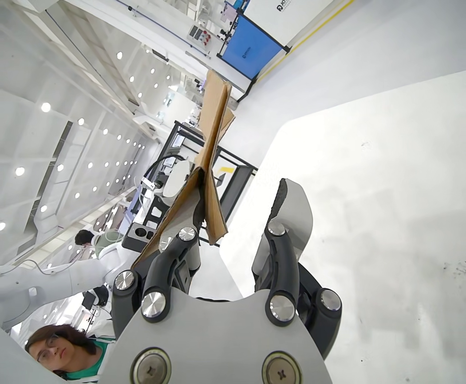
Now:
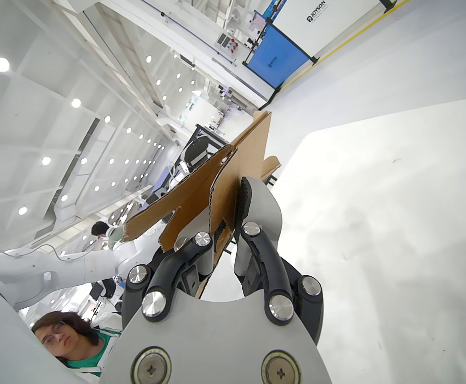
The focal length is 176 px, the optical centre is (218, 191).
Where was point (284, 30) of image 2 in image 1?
[255, 19]
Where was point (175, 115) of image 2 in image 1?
[153, 112]
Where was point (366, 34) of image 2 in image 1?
[336, 20]
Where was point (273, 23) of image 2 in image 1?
[244, 13]
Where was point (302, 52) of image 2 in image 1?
[275, 42]
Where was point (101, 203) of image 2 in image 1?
[84, 210]
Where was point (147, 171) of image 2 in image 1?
[130, 173]
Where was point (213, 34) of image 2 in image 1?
[184, 26]
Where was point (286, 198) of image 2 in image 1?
[268, 188]
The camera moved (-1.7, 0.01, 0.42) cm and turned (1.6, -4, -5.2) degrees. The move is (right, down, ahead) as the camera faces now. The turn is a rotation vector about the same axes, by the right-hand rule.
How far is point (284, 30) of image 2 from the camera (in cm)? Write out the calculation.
In image 1: (255, 19)
Lens distortion: too large to triangulate
Estimated depth ≈ 258.9 cm
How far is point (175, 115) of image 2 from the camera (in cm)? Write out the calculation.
In image 1: (153, 112)
Lens distortion: small
Without the rotation = (153, 112) rotated by (-1.6, 4, 5.2) degrees = (174, 115)
Shift in x = 174 - 175 = -1 px, too small to triangulate
Estimated depth ≈ 613.1 cm
